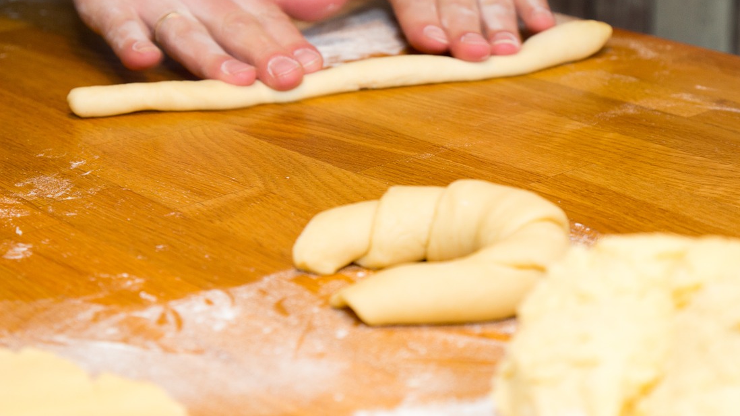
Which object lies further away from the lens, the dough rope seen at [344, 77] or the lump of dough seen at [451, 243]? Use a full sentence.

Depth comparison of the dough rope seen at [344, 77] and the lump of dough seen at [451, 243]: the farther is the dough rope.

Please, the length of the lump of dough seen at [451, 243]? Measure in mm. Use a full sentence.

Based on the photo, the length of the lump of dough seen at [451, 243] is estimated at 146 mm.

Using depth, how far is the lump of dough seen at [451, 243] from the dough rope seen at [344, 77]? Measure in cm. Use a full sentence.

The dough rope seen at [344, 77] lies at a distance from the lump of dough seen at [451, 243] of about 24.6 cm.

